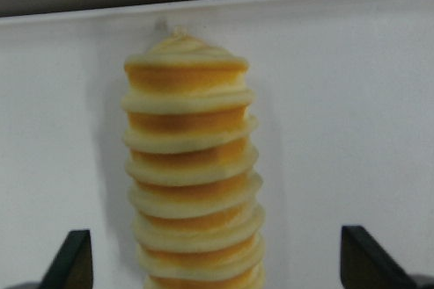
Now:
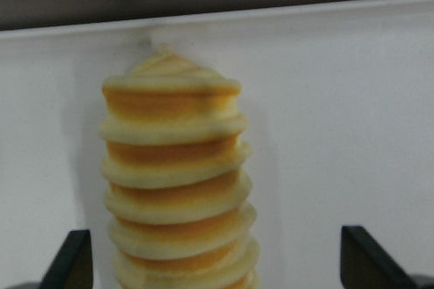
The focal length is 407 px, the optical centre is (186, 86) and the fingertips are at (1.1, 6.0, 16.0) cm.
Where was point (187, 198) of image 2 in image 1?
[201, 162]
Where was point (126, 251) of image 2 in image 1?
[145, 212]
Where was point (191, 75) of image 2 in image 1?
[204, 53]
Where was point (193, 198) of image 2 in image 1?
[206, 163]
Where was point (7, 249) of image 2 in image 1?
[35, 216]
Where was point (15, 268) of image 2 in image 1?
[42, 234]
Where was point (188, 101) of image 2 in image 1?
[202, 75]
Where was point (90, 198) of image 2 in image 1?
[111, 169]
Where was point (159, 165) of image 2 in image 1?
[176, 133]
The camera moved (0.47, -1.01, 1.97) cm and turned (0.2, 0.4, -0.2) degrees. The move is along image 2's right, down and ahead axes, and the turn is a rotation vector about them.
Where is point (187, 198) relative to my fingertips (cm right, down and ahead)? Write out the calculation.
Match in image 1: (201, 162)
Lens distortion: small
Corrected for the turn = (201, 162) rotated by (-0.2, -0.4, 0.2) degrees = (198, 164)
Shift in y = 164 − 198 = -34 px
Pixels from centre = 164 − 86 = 78 px
Depth = (focal length × move down − pixels from centre × move ahead) ÷ shift = (407 × (-1.01) − 78 × 1.97) ÷ (-34) = (-411.07 − 153.66) ÷ (-34) = -564.73 ÷ (-34) = 16.6 cm
Right of the camera = (x − centre x) × depth ÷ focal length = (187 − 186) × 16.6 ÷ 407 = 0.0 cm
Down from the camera = (y − centre y) × depth ÷ focal length = (198 − 86) × 16.6 ÷ 407 = 4.6 cm
From the fingertips = (right, down, depth) − fingertips = (0.0, 4.6, 16.6) − (1.1, 6.0, 16.0) = (-1.1, -1.4, 0.6) cm
Between the fingers? maybe
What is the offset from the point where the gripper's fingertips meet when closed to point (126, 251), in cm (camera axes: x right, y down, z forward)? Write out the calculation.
Match in image 1: (145, 212)
Lens distortion: small
Corrected for the turn = (145, 212) rotated by (-0.2, -0.4, 0.2) degrees = (142, 214)
Shift in y = 214 − 251 = -37 px
Pixels from centre = 214 − 86 = 128 px
Depth = (focal length × move down − pixels from centre × move ahead) ÷ shift = (407 × (-1.01) − 128 × 1.97) ÷ (-37) = (-411.07 − 252.16) ÷ (-37) = -663.23 ÷ (-37) = 17.9 cm
Right of the camera = (x − centre x) × depth ÷ focal length = (126 − 186) × 17.9 ÷ 407 = -2.6 cm
Down from the camera = (y − centre y) × depth ÷ focal length = (251 − 86) × 17.9 ÷ 407 = 7.3 cm
From the fingertips = (right, down, depth) − fingertips = (-2.6, 7.3, 17.9) − (1.1, 6.0, 16.0) = (-3.7, 1.3, 1.9) cm
Between the fingers? no
